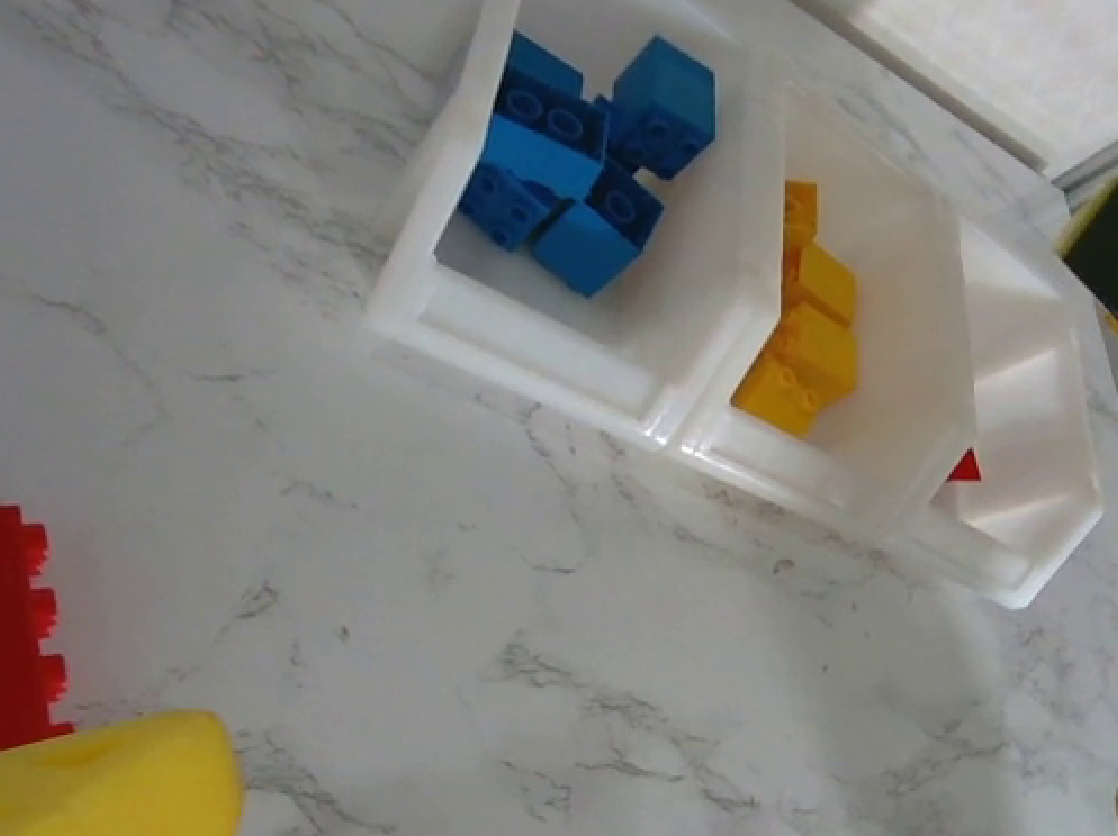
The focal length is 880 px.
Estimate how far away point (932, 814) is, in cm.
41.3
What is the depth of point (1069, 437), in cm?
46.5
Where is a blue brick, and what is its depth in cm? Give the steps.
Position in the image: (664, 93)
Edges: (617, 161), (703, 66)
Size in the image = sqrt((703 - 617)**2 + (161 - 66)**2) = 128 px
Real size ~ 5.4 cm
Depth = focal length * real size / size in the image = 880 * 5.4 / 128 = 37.1 cm
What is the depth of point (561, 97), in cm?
31.9
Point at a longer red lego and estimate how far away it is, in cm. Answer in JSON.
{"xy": [5, 682], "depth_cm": 19.0}
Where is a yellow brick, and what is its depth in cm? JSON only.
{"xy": [810, 344], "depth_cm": 40.7}
